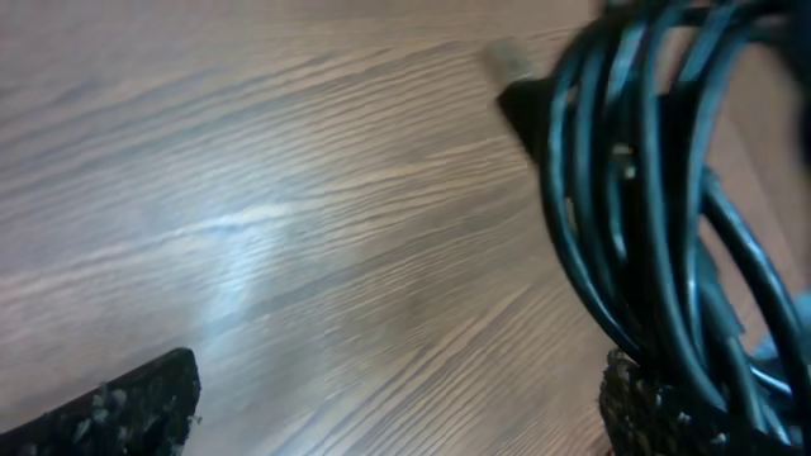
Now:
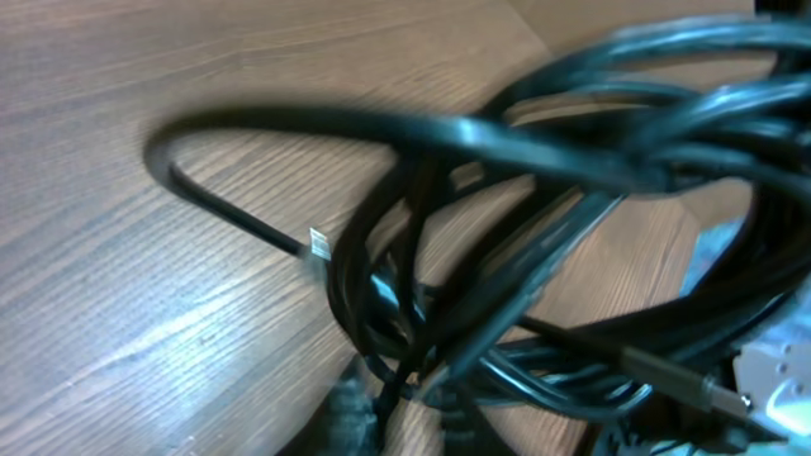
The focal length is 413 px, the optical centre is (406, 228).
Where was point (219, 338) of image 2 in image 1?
[308, 237]
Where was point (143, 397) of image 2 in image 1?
[234, 266]
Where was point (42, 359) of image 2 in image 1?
[160, 203]
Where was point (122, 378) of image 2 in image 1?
[219, 243]
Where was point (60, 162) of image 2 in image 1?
[208, 24]
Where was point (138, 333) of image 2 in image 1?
[241, 208]
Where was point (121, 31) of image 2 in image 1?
out of view
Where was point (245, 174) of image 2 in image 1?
[368, 85]
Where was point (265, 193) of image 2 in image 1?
[382, 110]
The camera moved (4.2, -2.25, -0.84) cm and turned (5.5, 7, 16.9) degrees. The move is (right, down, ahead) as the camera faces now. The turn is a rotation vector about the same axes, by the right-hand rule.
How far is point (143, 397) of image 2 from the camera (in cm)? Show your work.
Match in image 1: (234, 266)
Lens distortion: small
With the camera's turn undone = (234, 266) rotated by (-5.5, -7, -16.9) degrees = (194, 370)
Parallax in x = 194 - 143 = 51 px
Pixels from centre = 194 - 406 = -212 px
Depth = (focal length * move right - pixels from centre * move ahead) / parallax = (413 * 4.2 - (-212) * (-0.84)) / 51 = (1734.6 - 178.08) / 51 = 1556.52 / 51 = 30.5 cm
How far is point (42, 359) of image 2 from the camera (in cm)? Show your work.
Match in image 1: (160, 203)
Lens distortion: small
With the camera's turn undone = (160, 203) rotated by (-5.5, -7, -16.9) degrees = (94, 329)
Parallax in x = 94 - 42 = 52 px
Pixels from centre = 94 - 406 = -312 px
Depth = (focal length * move right - pixels from centre * move ahead) / parallax = (413 * 4.2 - (-312) * (-0.84)) / 52 = (1734.6 - 262.08) / 52 = 1472.52 / 52 = 28.3 cm
